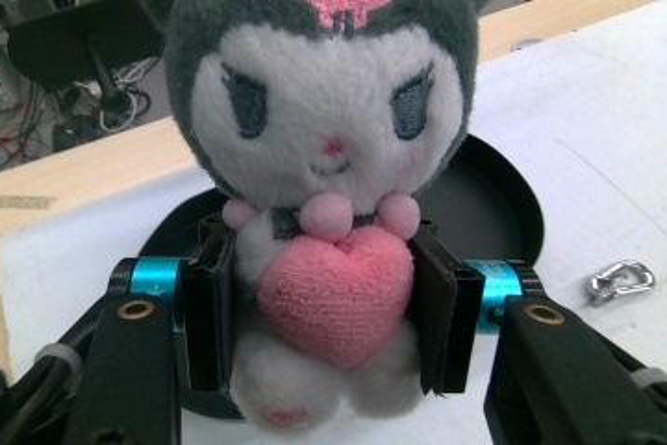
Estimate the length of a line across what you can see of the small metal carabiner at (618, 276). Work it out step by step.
Physical size: about 2.2 cm
Edge pixels: (614, 263), (623, 293)
Size in the image = sqrt((623 - 614)^2 + (293 - 263)^2) = 31 px
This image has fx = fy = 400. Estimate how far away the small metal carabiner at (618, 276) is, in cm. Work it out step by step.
Depth = focal length * physical size / size in the image = 400 * 2.2 / 31 = 28.4 cm
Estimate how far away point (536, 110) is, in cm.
36.8
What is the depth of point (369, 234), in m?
0.068
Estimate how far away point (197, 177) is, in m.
0.336
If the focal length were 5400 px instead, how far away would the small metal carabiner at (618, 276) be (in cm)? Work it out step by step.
Depth = focal length * physical size / size in the image = 5400 * 2.2 / 31 = 383.2 cm
